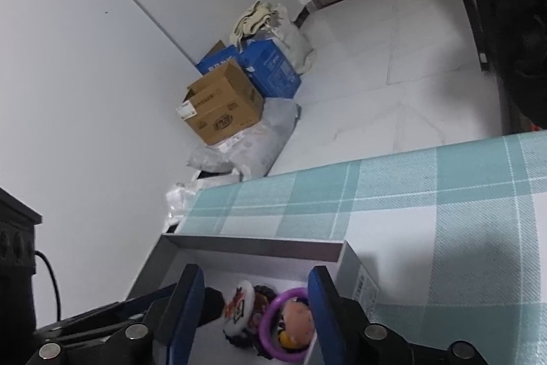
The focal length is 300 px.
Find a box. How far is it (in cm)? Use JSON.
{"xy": [222, 104], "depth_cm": 106.6}
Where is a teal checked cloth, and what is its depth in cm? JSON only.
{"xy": [494, 244], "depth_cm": 14.0}
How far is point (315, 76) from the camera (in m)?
1.353
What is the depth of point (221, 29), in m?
1.415
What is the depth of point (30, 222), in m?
0.169
